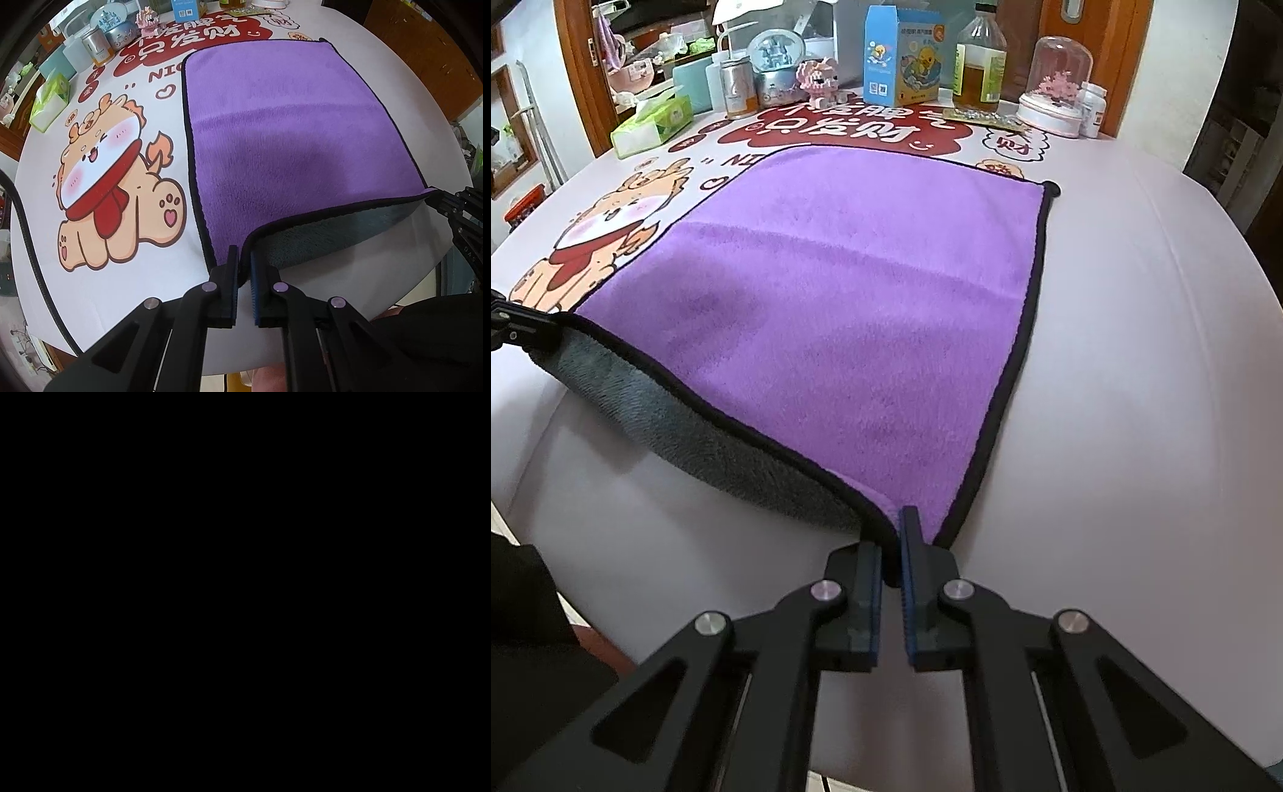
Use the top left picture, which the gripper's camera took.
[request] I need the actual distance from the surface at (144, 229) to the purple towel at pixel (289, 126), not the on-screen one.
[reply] 0.182 m.
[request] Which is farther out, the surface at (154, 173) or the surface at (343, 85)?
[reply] The surface at (343, 85).
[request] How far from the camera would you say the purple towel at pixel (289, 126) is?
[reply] 0.181 m.
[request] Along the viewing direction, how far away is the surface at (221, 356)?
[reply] 0.134 m.
